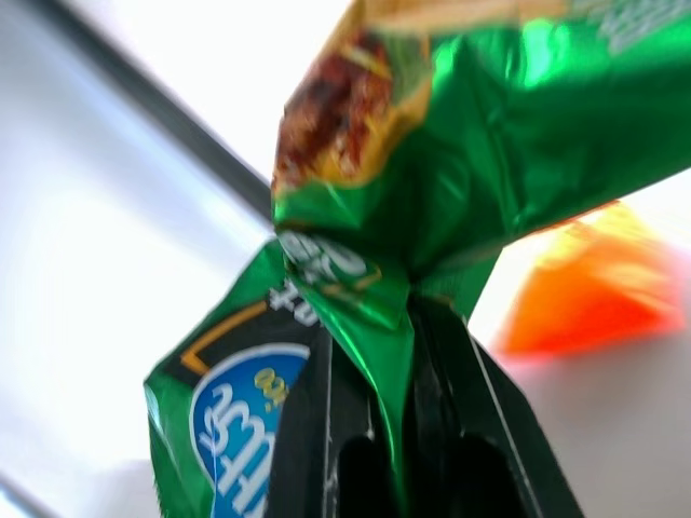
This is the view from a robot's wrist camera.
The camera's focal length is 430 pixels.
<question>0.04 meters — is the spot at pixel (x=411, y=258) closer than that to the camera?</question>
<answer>No</answer>
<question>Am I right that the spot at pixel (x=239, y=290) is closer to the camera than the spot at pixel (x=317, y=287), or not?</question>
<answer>No</answer>
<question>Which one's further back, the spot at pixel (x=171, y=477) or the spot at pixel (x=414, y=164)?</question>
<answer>The spot at pixel (x=171, y=477).</answer>
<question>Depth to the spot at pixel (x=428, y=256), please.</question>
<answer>0.075 meters.</answer>
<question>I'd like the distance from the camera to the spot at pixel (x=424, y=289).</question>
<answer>Approximately 0.080 meters.</answer>
